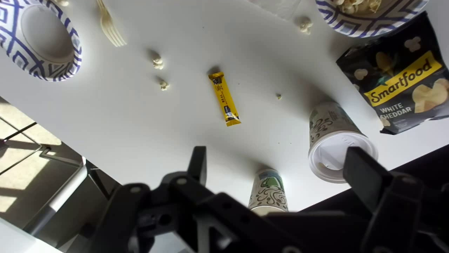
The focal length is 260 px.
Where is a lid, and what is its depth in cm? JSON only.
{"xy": [328, 150], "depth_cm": 38.1}
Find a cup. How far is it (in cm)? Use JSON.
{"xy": [335, 134], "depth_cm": 35.0}
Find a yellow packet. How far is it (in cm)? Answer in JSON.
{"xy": [217, 77], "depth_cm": 44.9}
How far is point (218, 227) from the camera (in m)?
0.09
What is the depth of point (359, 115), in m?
0.45
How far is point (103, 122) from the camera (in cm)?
55.3
